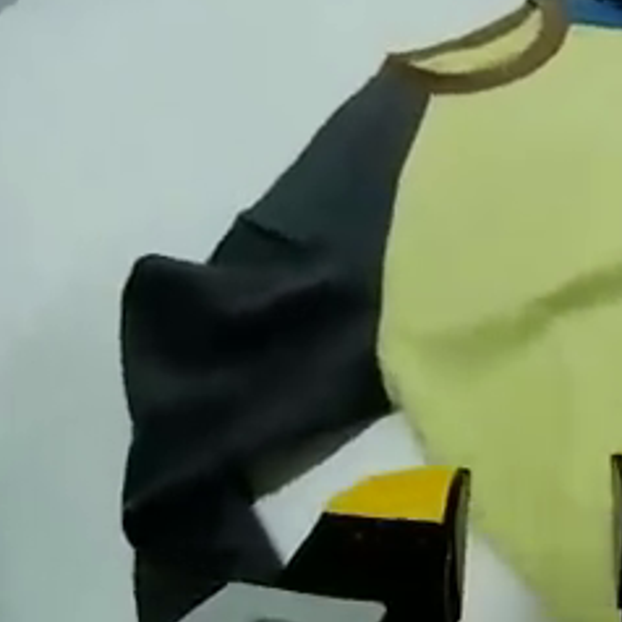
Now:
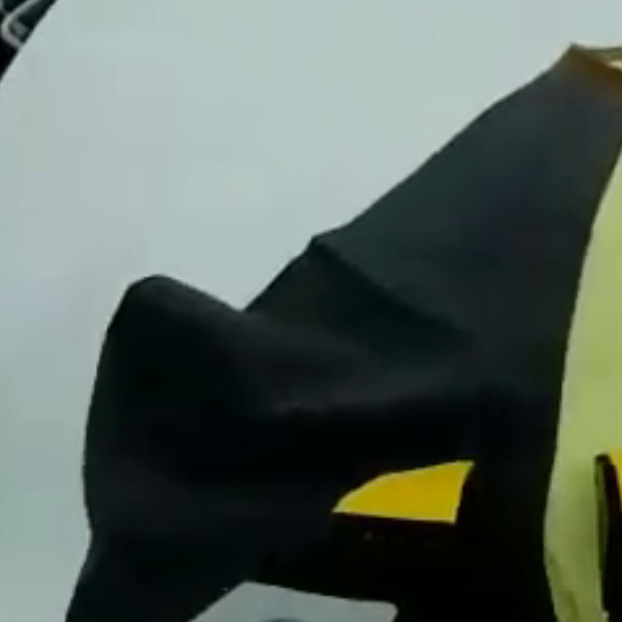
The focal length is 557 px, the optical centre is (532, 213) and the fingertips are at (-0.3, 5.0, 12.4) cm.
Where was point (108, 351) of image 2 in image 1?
[128, 306]
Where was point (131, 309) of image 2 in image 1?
[142, 275]
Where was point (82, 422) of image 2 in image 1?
[117, 354]
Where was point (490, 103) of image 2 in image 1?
[338, 104]
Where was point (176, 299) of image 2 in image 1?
[168, 263]
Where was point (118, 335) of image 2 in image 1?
[135, 294]
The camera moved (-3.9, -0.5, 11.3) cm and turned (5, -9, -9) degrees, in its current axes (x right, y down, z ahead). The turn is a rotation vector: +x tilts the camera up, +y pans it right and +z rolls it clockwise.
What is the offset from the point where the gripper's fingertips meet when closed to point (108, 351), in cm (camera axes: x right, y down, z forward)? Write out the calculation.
In image 1: (128, 306)
Lens distortion: too large to triangulate
Estimated depth: about 13.0 cm
Right of the camera: about -13.0 cm
Down from the camera: about 4.2 cm
Offset = (right, down, depth) - fingertips = (-13.0, 4.2, 13.0) - (-0.3, 5.0, 12.4) = (-12.7, -0.8, 0.6) cm
Would closing now pinch that exact spot? no
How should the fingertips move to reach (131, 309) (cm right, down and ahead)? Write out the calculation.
In image 1: (142, 275)
Lens distortion: too large to triangulate
Estimated depth: about 13.0 cm
Right of the camera: about -11.7 cm
Down from the camera: about 2.8 cm
Offset = (right, down, depth) - fingertips = (-11.7, 2.8, 13.0) - (-0.3, 5.0, 12.4) = (-11.4, -2.2, 0.6) cm
Would closing now pinch that exact spot? no
